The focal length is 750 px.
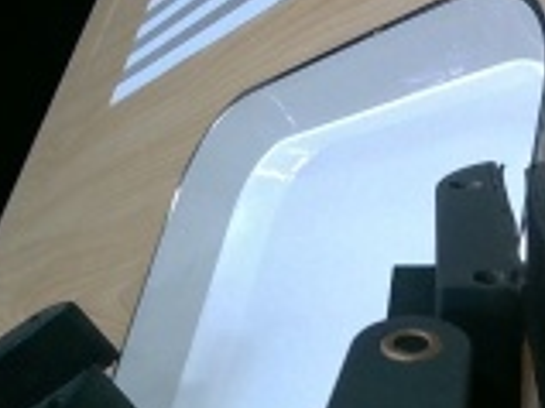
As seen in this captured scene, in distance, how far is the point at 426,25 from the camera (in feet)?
0.56

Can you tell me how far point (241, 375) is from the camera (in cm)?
21.9

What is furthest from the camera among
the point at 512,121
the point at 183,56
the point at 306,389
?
the point at 183,56

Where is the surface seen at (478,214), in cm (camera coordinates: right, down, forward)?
(2.5, 0.1, 8.7)

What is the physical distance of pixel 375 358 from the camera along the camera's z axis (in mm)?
69

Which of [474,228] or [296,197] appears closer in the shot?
[474,228]

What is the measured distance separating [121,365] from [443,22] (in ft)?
0.43

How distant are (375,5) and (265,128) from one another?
0.06 meters

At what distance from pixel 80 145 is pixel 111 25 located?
0.13m

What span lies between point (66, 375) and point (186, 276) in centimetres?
4.1

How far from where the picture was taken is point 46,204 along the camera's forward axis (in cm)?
54.7

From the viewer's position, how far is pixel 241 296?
234 mm

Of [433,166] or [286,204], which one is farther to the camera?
[286,204]

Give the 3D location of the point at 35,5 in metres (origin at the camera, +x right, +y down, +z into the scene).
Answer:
(-0.277, -0.241, 0.980)

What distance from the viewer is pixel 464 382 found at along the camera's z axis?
64 mm

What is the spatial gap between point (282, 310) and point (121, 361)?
4.8 cm

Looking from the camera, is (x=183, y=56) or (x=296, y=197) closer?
(x=296, y=197)

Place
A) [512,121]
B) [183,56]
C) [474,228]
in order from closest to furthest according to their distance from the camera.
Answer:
[474,228], [512,121], [183,56]

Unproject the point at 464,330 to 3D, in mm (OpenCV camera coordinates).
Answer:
(20, 13, 75)

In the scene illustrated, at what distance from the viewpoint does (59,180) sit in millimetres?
545

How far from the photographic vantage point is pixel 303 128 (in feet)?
0.76

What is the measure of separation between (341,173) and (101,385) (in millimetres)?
83

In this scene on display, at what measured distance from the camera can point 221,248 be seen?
0.24 meters
